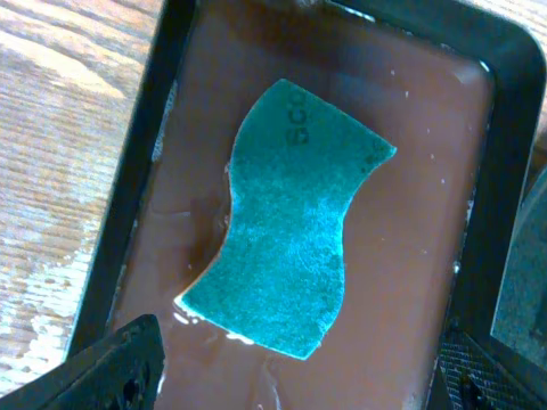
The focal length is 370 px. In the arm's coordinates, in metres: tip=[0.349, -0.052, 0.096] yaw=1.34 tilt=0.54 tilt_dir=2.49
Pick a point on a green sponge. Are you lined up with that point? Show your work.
Green sponge: pixel (266, 292)
Going straight down, the gripper lands at: (260, 284)
Gap right in the picture: about 0.002 m
Gap up in the picture: about -0.004 m
Picture right, in the arm's axes = (cos(yaw), sin(yaw)) = (cos(1.34), sin(1.34)) = (0.229, 0.973)
Picture up, in the arm's axes = (-sin(yaw), cos(yaw)) = (-0.973, 0.229)
Move = gap right * picture right + gap up * picture up = 0.002 * (0.229, 0.973) + (-0.004) * (-0.973, 0.229) = (0.004, 0.001) m
New position = tip + move = (0.349, -0.052) + (0.004, 0.001) = (0.353, -0.051) m
Distance to move = sqrt(0.004^2 + 0.001^2) = 0.004 m
Lined up (within 0.02 m)? 0.004 < 0.02, so yes
